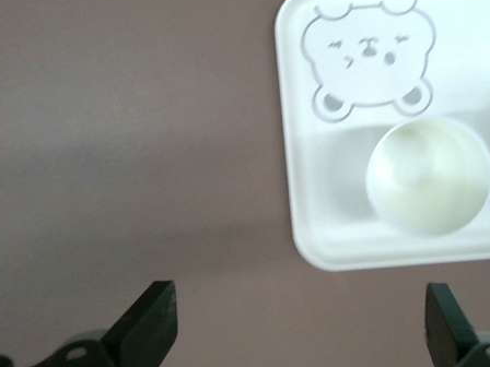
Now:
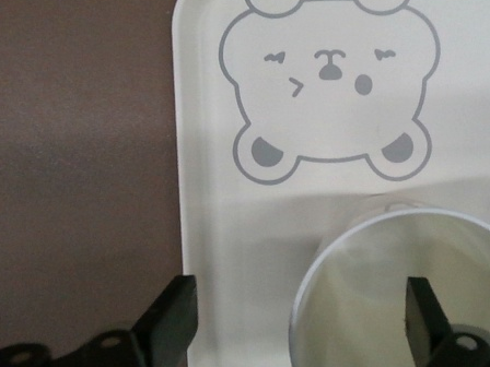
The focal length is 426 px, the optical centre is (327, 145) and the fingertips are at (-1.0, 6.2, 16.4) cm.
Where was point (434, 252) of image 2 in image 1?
[436, 156]
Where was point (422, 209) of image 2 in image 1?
[428, 121]
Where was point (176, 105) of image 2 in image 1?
[279, 76]
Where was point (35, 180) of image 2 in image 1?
[192, 128]
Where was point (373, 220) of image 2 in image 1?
[402, 129]
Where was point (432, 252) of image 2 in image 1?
[435, 157]
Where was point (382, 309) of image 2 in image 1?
[407, 192]
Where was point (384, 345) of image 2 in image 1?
[411, 207]
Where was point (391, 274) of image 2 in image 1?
[410, 170]
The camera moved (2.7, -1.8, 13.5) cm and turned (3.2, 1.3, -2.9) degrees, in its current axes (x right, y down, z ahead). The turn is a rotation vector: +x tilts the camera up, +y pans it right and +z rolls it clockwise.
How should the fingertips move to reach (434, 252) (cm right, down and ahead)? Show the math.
Match in image 1: (436, 156)
Lens distortion: small
Without the rotation = (436, 156) rotated by (-3.2, -1.3, 2.9) degrees = (425, 185)
Parallax in y = 185 - 252 = -67 px
Pixels from centre = 185 - 145 = 40 px
Depth = (focal length * move down - pixels from centre * move ahead) / parallax = (426 * (-1.8) - 40 * 13.5) / (-67) = (-766.8 - 540) / (-67) = -1306.8 / (-67) = 19.5 cm
Right of the camera = (x - centre x) * depth / focal length = (434 - 327) * 19.5 / 426 = 4.9 cm
Down from the camera = (y - centre y) * depth / focal length = (252 - 145) * 19.5 / 426 = 4.9 cm
Offset = (right, down, depth) - fingertips = (4.9, 4.9, 19.5) - (-1.0, 6.2, 16.4) = (5.9, -1.3, 3.1) cm
Is that point where the fingertips would close? no
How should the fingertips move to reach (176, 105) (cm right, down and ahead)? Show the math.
Match in image 1: (279, 76)
Lens distortion: small
Without the rotation = (279, 76) rotated by (-3.2, -1.3, 2.9) degrees = (273, 97)
Parallax in x = 273 - 176 = 97 px
Pixels from centre = 273 - 327 = -54 px
Depth = (focal length * move right - pixels from centre * move ahead) / parallax = (426 * 2.7 - (-54) * 13.5) / 97 = (1150.2 - (-729)) / 97 = 1879.2 / 97 = 19.4 cm
Right of the camera = (x - centre x) * depth / focal length = (176 - 327) * 19.4 / 426 = -6.9 cm
Down from the camera = (y - centre y) * depth / focal length = (105 - 145) * 19.4 / 426 = -1.8 cm
Offset = (right, down, depth) - fingertips = (-6.9, -1.8, 19.4) - (-1.0, 6.2, 16.4) = (-5.9, -8.0, 3.0) cm
Is that point where the fingertips would close? no
